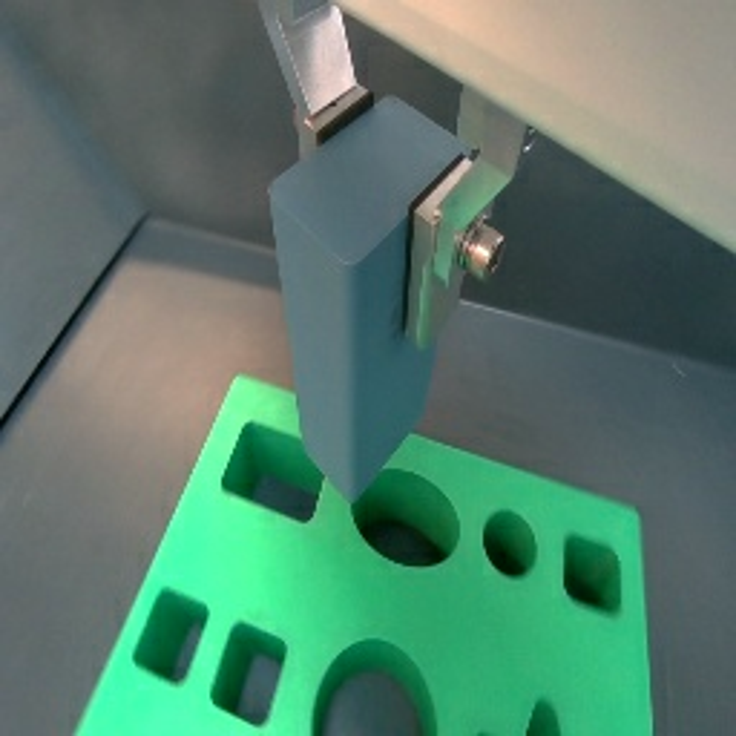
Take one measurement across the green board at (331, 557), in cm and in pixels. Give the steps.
True span ≈ 23.9 cm
Endpoints: (156, 557), (639, 557)
Span in the image = 639 - 156 = 483 px
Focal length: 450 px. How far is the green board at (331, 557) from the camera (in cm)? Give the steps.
Distance from the camera = focal length × true span / span in the image = 450 × 23.9 / 483 = 22.3 cm
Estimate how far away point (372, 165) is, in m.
0.120
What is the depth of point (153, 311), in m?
0.363
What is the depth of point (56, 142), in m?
0.371
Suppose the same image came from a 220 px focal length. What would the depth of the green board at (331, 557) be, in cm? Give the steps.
Distance from the camera = focal length × true span / span in the image = 220 × 23.9 / 483 = 10.9 cm
